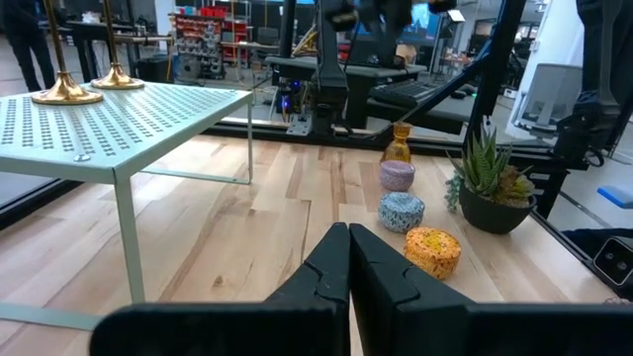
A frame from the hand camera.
depth to the orange patterned puck:
36.2 cm
depth to the gold candle stick holder seen at 66,94:
37.5 cm
the orange patterned puck lateral offset:
right: 11.6 cm
